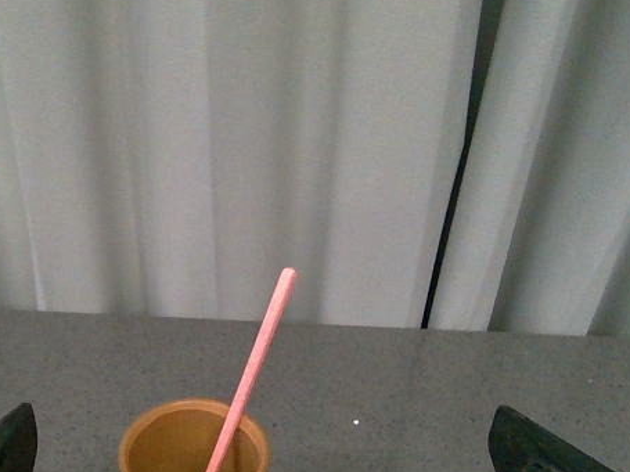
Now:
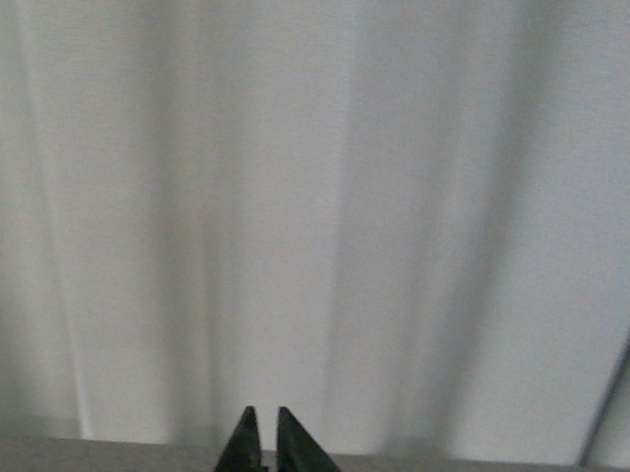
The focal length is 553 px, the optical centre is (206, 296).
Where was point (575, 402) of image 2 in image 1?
[403, 271]
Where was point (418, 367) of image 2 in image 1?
[289, 246]
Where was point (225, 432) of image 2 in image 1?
[150, 307]
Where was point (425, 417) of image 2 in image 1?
[300, 290]
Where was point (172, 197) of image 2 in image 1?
[100, 106]
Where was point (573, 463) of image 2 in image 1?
[412, 324]
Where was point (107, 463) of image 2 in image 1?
[56, 323]
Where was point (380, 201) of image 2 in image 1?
[242, 106]
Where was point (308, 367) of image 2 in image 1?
[203, 241]
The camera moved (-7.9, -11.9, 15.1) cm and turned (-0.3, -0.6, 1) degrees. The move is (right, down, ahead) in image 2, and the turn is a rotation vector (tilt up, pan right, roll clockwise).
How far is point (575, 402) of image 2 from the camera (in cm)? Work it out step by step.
In image 1: (403, 271)
Lens distortion: small
Without the rotation = (403, 271) rotated by (0.3, 0.6, -1) degrees = (409, 264)
Parallax in x = 409 − 575 = -166 px
Pixels from centre = 409 − 206 = 203 px
Depth = (focal length × move right − pixels from centre × move ahead) ÷ parallax = (553 × (-7.9) − 203 × 15.1) ÷ (-166) = (-4368.7 − 3065.3) ÷ (-166) = -7434 ÷ (-166) = 44.8 cm
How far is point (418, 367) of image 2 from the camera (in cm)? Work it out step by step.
In image 1: (289, 246)
Lens distortion: small
Without the rotation = (289, 246) rotated by (0.3, 0.6, -1) degrees = (294, 242)
Parallax in y = 242 − 367 = -125 px
Pixels from centre = 242 − 296 = -54 px
Depth = (focal length × move down − pixels from centre × move ahead) ÷ parallax = (553 × (-11.9) − (-54) × 15.1) ÷ (-125) = (-6580.7 − (-815.4)) ÷ (-125) = -5765.3 ÷ (-125) = 46.1 cm
